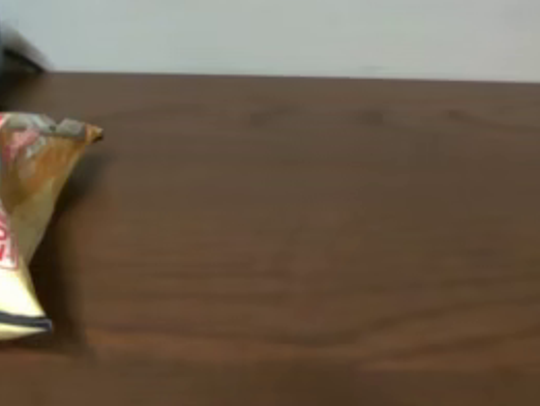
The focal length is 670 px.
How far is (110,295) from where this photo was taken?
14.07 inches

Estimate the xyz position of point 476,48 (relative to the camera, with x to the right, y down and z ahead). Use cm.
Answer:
(18.6, -13.9, 60.7)

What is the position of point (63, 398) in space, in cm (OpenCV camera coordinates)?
(-9.3, 8.7, 29.9)

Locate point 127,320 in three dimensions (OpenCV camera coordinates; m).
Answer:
(-0.073, 0.060, 0.343)

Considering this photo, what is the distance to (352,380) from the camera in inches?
12.44

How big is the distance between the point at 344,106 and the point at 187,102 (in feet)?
0.431

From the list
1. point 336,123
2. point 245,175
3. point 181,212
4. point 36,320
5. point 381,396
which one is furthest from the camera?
point 336,123

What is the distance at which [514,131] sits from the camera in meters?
0.535

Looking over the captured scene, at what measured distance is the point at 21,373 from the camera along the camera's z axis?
1.015ft

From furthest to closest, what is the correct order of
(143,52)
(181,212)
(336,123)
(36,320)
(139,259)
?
(143,52)
(336,123)
(181,212)
(139,259)
(36,320)

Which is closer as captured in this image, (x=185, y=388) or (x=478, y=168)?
(x=185, y=388)

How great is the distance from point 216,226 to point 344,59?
26.4 centimetres

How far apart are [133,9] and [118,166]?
0.184m

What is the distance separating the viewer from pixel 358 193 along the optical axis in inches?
17.71

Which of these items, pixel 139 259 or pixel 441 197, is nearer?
pixel 139 259

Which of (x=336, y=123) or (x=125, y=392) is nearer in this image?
(x=125, y=392)

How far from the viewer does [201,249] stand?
394mm

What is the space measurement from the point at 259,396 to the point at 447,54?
41.1cm

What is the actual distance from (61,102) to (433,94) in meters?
0.320

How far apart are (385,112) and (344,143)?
0.069 m

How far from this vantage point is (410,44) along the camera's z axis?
60.4 cm

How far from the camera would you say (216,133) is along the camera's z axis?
51.5 cm

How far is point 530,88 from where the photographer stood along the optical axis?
1.994ft
